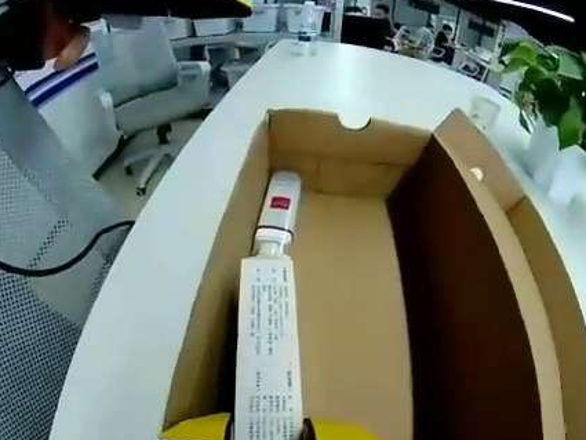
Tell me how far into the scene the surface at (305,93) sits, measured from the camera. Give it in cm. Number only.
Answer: 55.3
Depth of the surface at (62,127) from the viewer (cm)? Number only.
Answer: 128.7
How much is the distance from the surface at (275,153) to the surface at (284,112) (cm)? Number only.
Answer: 4.2
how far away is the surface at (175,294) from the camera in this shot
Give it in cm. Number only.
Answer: 20.5
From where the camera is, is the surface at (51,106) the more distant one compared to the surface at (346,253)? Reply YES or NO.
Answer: YES.
